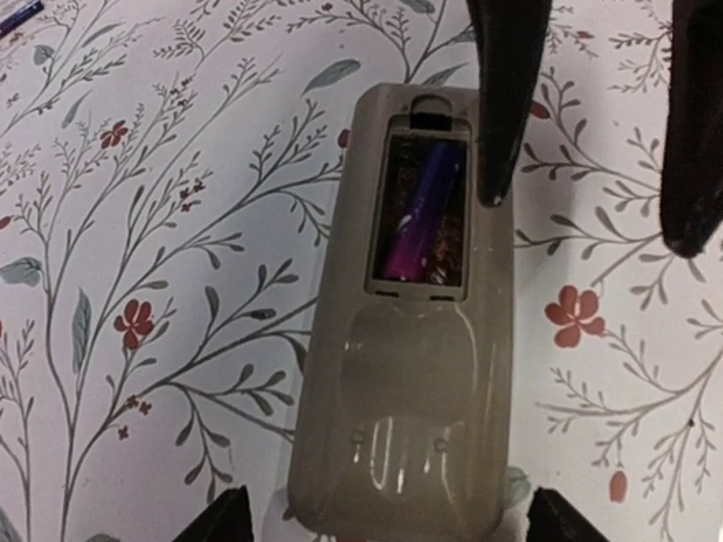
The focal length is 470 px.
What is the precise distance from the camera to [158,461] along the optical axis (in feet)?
0.38

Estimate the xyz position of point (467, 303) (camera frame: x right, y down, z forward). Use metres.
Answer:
(0.024, 0.007, 0.105)

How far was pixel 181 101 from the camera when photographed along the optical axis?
0.573 feet

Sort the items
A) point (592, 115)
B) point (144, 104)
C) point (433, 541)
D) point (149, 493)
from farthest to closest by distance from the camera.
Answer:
point (144, 104) → point (592, 115) → point (149, 493) → point (433, 541)

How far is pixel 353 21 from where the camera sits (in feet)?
0.61

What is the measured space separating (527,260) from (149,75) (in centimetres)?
17.8

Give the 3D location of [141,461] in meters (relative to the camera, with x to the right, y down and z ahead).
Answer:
(-0.063, 0.054, 0.115)

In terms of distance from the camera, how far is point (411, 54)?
0.568 ft

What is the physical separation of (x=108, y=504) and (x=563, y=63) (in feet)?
0.74

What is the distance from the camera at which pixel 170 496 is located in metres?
0.11

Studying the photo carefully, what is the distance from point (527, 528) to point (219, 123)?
0.16 metres

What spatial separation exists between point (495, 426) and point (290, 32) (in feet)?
0.58

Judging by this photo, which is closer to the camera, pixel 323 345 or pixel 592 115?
pixel 323 345

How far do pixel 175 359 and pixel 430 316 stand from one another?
0.248 feet

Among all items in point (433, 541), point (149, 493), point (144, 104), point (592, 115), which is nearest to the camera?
point (433, 541)

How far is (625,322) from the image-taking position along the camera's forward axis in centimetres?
11.9

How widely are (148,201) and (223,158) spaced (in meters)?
0.03

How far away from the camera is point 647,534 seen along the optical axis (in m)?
0.09

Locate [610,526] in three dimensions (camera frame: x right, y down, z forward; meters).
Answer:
(0.063, 0.066, 0.096)

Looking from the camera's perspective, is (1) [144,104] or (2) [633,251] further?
(1) [144,104]

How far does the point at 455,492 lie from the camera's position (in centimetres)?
8.8

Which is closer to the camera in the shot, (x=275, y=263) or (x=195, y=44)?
(x=275, y=263)

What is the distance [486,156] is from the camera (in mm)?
78
